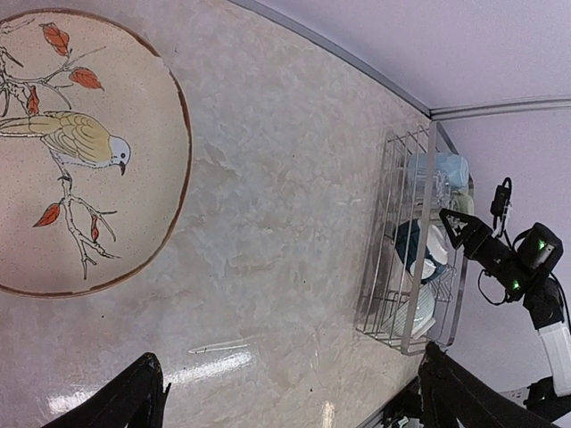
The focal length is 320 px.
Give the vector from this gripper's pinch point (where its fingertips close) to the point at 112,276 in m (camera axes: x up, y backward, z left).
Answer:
(0.009, -0.091, 0.117)

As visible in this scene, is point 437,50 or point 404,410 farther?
point 404,410

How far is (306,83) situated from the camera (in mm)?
419

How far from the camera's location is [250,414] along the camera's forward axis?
0.350 m

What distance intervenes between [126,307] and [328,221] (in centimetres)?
29.7

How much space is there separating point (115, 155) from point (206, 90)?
145 mm

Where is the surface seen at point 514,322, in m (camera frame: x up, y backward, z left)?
(-0.288, -0.656, -0.609)

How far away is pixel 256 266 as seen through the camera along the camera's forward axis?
14.20 inches

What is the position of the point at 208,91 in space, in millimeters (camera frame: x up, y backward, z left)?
(131, -311, 83)

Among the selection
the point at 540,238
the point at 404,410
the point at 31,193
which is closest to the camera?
the point at 31,193

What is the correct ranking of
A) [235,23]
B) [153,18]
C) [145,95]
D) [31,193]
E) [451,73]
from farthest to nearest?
[451,73] > [235,23] > [153,18] > [145,95] > [31,193]

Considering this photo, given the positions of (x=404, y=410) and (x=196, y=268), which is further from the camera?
(x=404, y=410)

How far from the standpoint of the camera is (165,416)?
0.888ft

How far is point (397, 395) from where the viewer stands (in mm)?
668

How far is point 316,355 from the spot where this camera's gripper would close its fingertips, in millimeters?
381

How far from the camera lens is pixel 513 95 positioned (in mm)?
622

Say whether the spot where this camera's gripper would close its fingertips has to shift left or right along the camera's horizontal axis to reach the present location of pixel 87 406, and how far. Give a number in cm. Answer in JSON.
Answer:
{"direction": "left", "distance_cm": 5.2}

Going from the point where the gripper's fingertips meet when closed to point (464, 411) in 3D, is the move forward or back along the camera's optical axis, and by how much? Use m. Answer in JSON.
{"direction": "back", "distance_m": 0.033}

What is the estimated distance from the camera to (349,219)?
1.608 feet

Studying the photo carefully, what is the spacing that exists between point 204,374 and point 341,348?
0.835ft

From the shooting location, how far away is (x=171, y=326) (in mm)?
285

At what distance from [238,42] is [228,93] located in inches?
2.82

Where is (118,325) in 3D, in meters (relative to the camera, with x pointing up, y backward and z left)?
(-0.101, -0.246, 0.153)

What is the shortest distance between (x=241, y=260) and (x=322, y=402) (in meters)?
0.301

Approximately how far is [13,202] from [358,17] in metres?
0.486

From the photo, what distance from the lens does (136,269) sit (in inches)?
7.81

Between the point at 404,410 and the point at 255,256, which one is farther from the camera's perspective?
the point at 404,410
